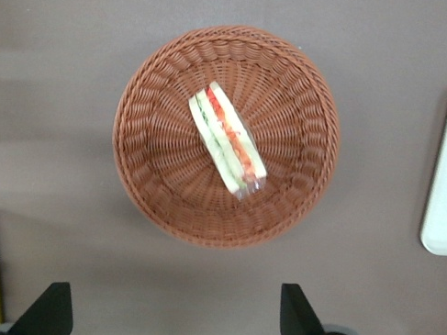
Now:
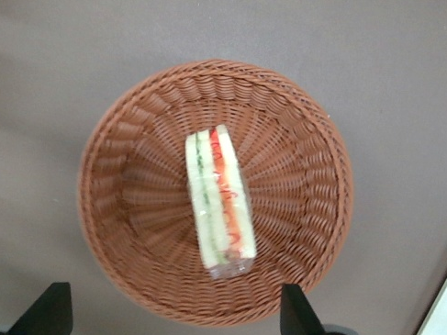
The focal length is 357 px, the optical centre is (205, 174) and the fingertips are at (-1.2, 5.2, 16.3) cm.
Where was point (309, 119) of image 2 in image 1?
[282, 55]
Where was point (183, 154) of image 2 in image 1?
[189, 115]
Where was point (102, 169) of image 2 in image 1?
[130, 146]
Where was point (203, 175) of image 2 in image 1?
[210, 126]
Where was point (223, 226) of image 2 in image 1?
[236, 158]
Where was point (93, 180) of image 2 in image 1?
[126, 157]
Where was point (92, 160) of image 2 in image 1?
[121, 141]
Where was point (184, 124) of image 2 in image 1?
[183, 91]
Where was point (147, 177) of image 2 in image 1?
[167, 143]
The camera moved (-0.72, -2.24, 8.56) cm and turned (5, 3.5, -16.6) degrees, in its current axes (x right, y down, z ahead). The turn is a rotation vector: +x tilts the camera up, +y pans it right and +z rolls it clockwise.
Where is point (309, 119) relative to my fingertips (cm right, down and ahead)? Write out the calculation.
Same point in image 1: (282, 55)
Lens distortion: small
Without the rotation = (282, 55) rotated by (-5, -3.5, 16.6) degrees = (283, 112)
Shift in x = 283 - 309 = -26 px
Pixels from centre = 283 - 205 = 78 px
Depth = (focal length · move right - pixels from centre · move ahead) / shift = (357 · (-0.72) - 78 · 8.56) / (-26) = (-257.04 - 667.68) / (-26) = -924.72 / (-26) = 35.6 cm
Right of the camera = (x - centre x) · depth / focal length = (309 - 205) · 35.6 / 357 = 10.4 cm
Down from the camera = (y - centre y) · depth / focal length = (119 - 174) · 35.6 / 357 = -5.5 cm
Offset = (right, down, depth) - fingertips = (10.4, -5.5, 35.6) - (-1.2, 5.2, 16.3) = (11.6, -10.7, 19.3) cm
Between the fingers? no
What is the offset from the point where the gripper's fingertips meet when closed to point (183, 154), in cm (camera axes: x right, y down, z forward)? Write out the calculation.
Same point in image 1: (189, 115)
Lens distortion: small
Without the rotation = (189, 115) rotated by (-5, -3.5, 16.6) degrees = (181, 141)
Shift in y = 141 - 154 = -13 px
Pixels from centre = 141 - 174 = -33 px
Depth = (focal length · move down - pixels from centre · move ahead) / shift = (357 · (-2.24) - (-33) · 8.56) / (-13) = (-799.68 - (-282.48)) / (-13) = -517.2 / (-13) = 39.8 cm
Right of the camera = (x - centre x) · depth / focal length = (183 - 205) · 39.8 / 357 = -2.5 cm
Down from the camera = (y - centre y) · depth / focal length = (154 - 174) · 39.8 / 357 = -2.2 cm
Offset = (right, down, depth) - fingertips = (-2.5, -2.2, 39.8) - (-1.2, 5.2, 16.3) = (-1.3, -7.4, 23.5) cm
Between the fingers? no
